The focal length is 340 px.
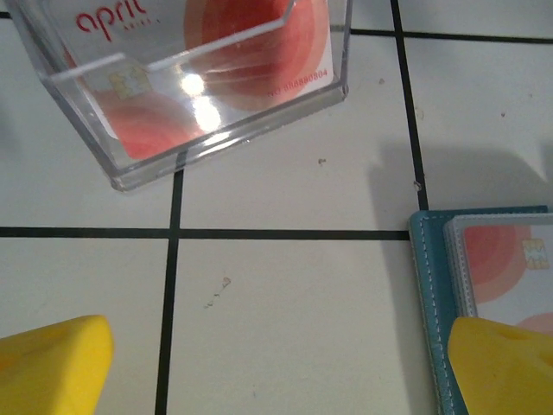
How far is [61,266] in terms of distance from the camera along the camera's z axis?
123 mm

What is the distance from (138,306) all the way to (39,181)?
6.3 cm

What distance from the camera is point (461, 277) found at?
0.123 m

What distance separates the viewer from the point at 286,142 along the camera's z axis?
5.66 inches

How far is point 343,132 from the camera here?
0.147 m

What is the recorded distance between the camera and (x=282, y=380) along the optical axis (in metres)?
0.117

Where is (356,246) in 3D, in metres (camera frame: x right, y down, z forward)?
(0.032, 0.015, 0.133)

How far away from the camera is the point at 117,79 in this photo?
10.7cm

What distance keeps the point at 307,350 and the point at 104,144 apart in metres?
0.101

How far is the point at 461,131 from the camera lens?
151mm

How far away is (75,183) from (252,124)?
7.4 centimetres

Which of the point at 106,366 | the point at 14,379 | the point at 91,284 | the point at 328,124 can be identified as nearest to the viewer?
the point at 14,379

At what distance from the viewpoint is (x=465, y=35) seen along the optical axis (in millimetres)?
168

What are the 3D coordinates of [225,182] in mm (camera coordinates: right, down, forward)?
(-20, -11, 137)

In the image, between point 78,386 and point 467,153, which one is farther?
point 467,153

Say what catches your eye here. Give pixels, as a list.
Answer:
- clear plastic box (216,112)

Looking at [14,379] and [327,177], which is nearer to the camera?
[14,379]

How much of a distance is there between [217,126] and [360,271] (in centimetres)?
7.9
